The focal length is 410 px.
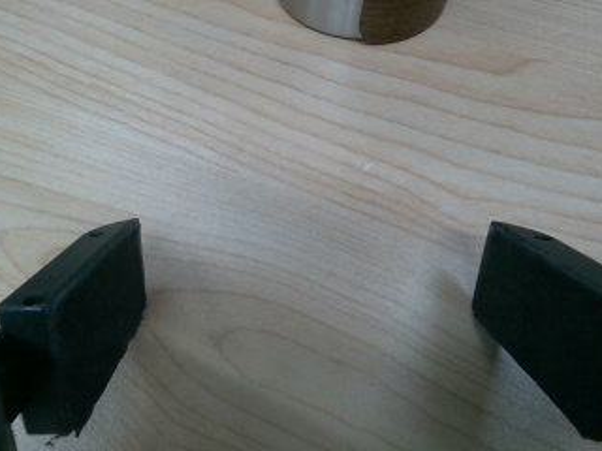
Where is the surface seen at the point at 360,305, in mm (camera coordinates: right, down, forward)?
(14, 20, 102)

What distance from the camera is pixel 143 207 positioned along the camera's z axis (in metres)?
0.110

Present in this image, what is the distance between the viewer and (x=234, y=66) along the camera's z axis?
0.137 meters

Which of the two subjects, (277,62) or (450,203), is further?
(277,62)

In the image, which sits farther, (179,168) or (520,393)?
(179,168)

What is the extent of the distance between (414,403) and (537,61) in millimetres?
123

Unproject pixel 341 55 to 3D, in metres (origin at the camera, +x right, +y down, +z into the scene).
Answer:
(0.014, -0.059, 0.142)

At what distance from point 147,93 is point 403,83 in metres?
0.084

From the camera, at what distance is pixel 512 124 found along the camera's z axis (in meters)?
0.132

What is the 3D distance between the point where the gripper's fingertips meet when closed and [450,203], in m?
0.043

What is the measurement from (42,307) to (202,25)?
12.5cm

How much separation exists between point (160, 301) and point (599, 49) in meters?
0.168

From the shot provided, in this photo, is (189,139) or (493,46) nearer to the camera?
(189,139)

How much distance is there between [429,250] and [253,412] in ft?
0.195

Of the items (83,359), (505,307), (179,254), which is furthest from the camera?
(179,254)

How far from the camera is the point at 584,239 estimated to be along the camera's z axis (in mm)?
114

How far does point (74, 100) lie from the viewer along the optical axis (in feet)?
0.415

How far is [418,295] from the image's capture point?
0.340 feet

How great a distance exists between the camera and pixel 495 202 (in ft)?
0.387

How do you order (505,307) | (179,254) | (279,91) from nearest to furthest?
(505,307) < (179,254) < (279,91)

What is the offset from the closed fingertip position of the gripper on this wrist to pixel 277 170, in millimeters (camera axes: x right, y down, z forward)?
(-7, -23, 6)

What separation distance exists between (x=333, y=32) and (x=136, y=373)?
0.126m

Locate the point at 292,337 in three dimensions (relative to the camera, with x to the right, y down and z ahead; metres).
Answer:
(-0.002, 0.026, 0.097)

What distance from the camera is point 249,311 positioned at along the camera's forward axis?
9.9 centimetres

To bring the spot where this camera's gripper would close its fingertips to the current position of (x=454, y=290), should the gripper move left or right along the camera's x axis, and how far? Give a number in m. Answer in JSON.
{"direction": "right", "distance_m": 0.038}

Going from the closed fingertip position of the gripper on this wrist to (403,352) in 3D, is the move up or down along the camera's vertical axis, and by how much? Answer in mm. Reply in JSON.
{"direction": "down", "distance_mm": 23}

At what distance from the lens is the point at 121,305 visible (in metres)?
0.075
